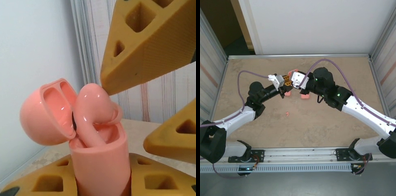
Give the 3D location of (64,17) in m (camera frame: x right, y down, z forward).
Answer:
(-0.143, -0.339, 0.803)

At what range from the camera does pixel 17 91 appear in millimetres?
648

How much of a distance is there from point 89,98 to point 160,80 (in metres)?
0.70

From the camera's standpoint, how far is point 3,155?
2.066 feet

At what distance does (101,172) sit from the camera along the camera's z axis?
6.1cm

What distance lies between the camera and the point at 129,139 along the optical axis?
64.1cm

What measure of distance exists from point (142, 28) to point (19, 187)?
0.08 metres

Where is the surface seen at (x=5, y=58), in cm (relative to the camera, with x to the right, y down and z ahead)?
(-28.9, -12.3, 60.0)

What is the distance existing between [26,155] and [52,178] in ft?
2.31

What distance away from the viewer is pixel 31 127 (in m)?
0.06

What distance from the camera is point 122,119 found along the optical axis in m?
0.78

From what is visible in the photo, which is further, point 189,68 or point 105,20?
point 105,20

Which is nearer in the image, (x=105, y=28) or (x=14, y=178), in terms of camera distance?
(x=14, y=178)

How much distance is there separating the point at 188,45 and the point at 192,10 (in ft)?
0.08

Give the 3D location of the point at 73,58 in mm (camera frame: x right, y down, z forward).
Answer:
(-112, -183, 878)

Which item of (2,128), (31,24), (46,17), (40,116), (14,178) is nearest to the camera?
(40,116)

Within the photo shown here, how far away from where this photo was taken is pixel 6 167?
641mm

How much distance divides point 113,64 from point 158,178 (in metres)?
0.04

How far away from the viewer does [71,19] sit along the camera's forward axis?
84.3cm

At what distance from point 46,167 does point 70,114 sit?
22 mm

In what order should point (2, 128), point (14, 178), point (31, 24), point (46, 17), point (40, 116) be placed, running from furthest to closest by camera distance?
point (46, 17)
point (31, 24)
point (2, 128)
point (14, 178)
point (40, 116)

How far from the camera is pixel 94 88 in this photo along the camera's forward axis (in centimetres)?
7.3
